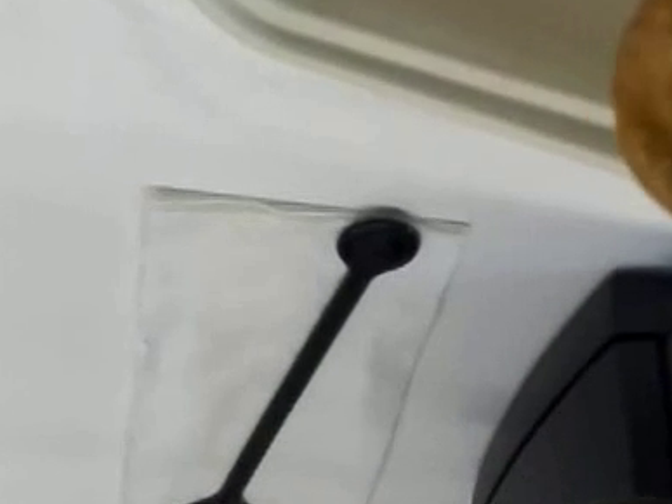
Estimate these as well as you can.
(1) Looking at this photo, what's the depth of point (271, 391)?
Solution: From the look of it, point (271, 391) is 41.1 cm from the camera.
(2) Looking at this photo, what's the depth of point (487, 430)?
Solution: From the look of it, point (487, 430) is 43.7 cm from the camera.
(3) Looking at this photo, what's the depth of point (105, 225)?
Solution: From the look of it, point (105, 225) is 34.8 cm from the camera.
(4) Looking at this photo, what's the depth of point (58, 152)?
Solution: From the look of it, point (58, 152) is 32.7 cm from the camera.
